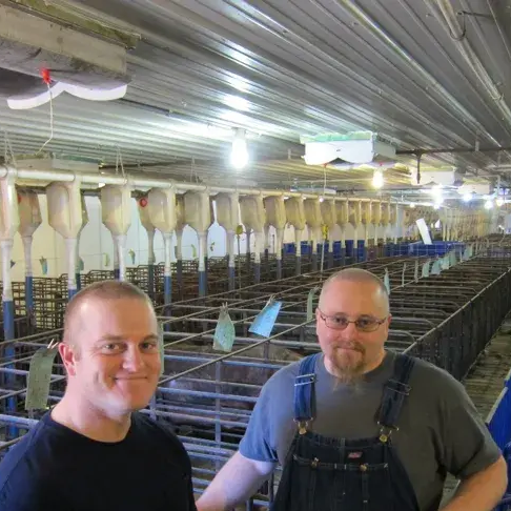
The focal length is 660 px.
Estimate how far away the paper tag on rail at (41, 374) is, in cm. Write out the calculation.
Edge pixels: (45, 346), (33, 411)
Real size ≈ 37.8 cm
Apparent size = sqrt((45 - 33)^2 + (411 - 346)^2) = 66 px
Depth = focal length * real size / apparent size = 660 * 37.8 / 66 = 378.0 cm
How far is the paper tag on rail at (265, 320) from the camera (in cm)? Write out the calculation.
Edge pixels: (274, 297), (255, 335)
Real size ≈ 35.6 cm
Apparent size = sqrt((274 - 255)^2 + (335 - 297)^2) = 42 px
Depth = focal length * real size / apparent size = 660 * 35.6 / 42 = 559.4 cm
